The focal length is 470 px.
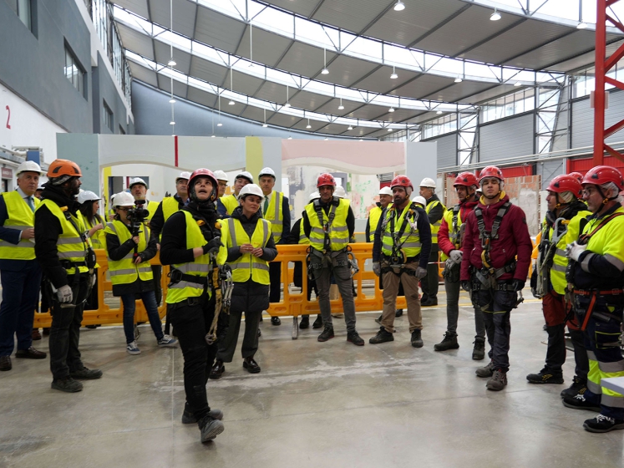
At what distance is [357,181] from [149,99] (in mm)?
22205

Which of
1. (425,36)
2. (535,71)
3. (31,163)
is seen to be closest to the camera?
(31,163)

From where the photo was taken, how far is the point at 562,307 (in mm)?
4573

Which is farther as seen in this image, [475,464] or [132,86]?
[132,86]

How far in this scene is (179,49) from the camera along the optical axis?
21918 mm

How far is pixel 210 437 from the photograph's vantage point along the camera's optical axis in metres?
3.43

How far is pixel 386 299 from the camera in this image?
610 cm

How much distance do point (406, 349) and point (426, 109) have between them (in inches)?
916

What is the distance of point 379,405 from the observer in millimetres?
4156

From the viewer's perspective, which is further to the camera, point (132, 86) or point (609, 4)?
point (132, 86)

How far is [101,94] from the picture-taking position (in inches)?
790

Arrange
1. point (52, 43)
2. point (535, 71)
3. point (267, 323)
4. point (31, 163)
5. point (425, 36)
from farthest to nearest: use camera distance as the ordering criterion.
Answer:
point (535, 71), point (425, 36), point (52, 43), point (267, 323), point (31, 163)

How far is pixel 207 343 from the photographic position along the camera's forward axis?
360 cm

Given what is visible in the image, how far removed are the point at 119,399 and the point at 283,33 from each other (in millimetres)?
16239

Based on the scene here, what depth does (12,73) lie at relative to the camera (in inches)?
401

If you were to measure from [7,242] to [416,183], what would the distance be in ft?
30.3

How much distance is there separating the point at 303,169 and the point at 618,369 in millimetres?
14051

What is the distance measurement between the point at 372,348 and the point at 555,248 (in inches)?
98.9

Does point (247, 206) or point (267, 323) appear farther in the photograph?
point (267, 323)

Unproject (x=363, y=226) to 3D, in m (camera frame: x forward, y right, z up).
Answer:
(12.17, 1.36, 0.19)

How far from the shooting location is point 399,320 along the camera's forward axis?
739 centimetres

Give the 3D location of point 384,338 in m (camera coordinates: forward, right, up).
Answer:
(6.13, 0.96, -1.38)

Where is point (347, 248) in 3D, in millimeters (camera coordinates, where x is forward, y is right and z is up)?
(6120, 476, -193)
